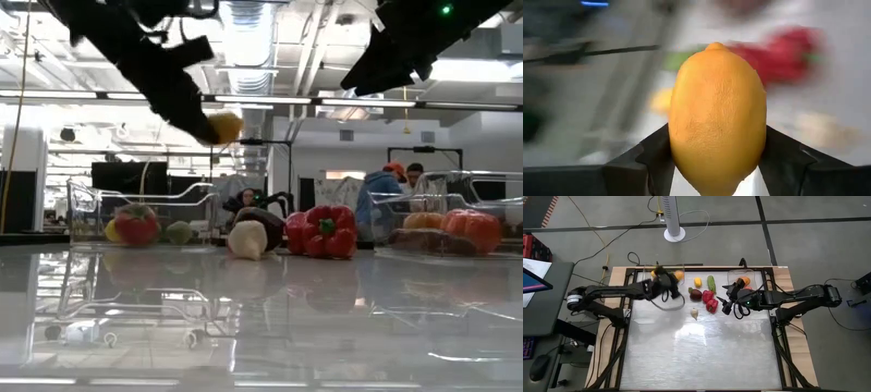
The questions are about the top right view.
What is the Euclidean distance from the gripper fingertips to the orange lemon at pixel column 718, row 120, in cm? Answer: 3.8 centimeters in a straight line.
